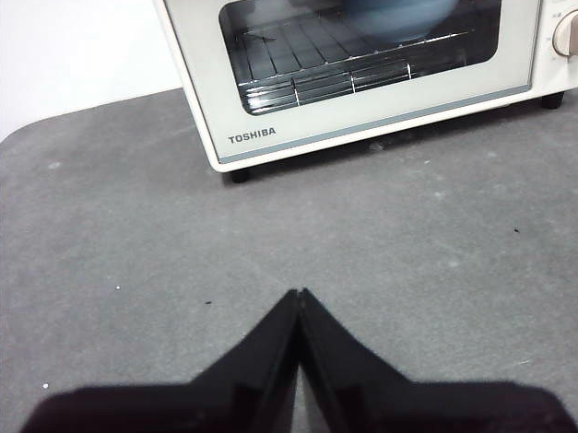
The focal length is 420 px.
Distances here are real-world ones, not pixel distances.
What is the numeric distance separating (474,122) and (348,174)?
0.143 meters

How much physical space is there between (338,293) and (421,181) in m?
0.140

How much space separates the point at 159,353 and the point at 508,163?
1.001 ft

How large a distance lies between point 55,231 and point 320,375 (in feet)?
1.269

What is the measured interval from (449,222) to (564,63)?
0.192m

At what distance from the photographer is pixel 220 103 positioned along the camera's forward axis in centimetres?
34.6

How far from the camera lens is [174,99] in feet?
2.108

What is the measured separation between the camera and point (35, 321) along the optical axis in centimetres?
30.4

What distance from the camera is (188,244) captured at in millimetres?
343

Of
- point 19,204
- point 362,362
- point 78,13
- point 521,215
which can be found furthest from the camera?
point 78,13

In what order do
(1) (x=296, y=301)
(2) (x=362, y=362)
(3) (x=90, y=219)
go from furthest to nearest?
(3) (x=90, y=219) → (1) (x=296, y=301) → (2) (x=362, y=362)

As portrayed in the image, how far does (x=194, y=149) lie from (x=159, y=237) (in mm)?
158

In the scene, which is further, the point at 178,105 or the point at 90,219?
the point at 178,105

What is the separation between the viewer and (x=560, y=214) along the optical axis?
0.944 ft

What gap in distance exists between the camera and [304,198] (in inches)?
14.35

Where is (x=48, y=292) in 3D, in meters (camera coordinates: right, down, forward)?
(-0.185, 0.059, 0.327)

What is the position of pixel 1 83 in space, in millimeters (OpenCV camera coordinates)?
(-439, -204, 650)

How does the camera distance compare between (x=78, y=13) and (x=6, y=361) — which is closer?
(x=6, y=361)

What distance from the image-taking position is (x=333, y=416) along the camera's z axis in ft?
0.246

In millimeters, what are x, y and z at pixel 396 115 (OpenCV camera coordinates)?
(96, -90, 372)

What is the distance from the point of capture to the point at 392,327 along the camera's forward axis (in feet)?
0.784

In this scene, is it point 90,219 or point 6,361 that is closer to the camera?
point 6,361

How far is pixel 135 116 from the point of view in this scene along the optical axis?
61.7 centimetres
